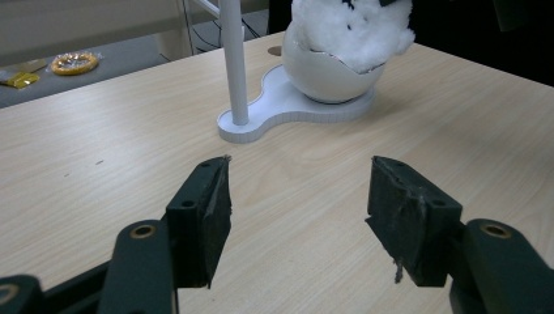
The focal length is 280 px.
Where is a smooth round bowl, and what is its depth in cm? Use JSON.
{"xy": [327, 73], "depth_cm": 32.8}
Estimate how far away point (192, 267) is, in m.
0.074
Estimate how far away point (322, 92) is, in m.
0.352
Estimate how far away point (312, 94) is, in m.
0.364
